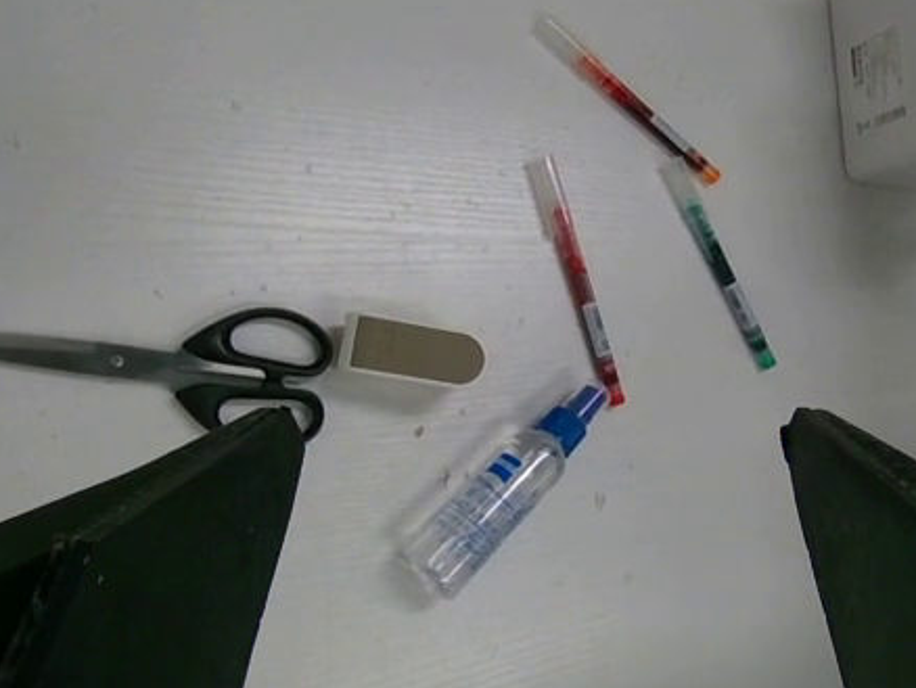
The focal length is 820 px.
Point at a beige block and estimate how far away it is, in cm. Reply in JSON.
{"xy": [415, 350], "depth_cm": 36.6}
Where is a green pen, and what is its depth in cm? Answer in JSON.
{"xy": [720, 266], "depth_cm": 49.6}
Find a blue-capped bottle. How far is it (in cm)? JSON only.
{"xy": [494, 490], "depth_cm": 38.9}
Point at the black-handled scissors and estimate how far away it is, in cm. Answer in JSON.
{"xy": [132, 362], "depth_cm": 33.8}
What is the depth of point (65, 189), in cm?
33.5
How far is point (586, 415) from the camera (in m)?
0.422
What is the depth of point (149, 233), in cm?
35.0
